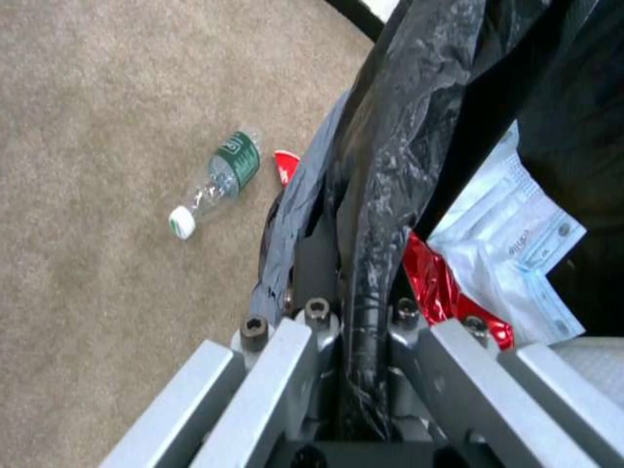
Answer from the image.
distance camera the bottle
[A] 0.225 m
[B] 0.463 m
B
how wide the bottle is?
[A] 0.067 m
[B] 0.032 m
A
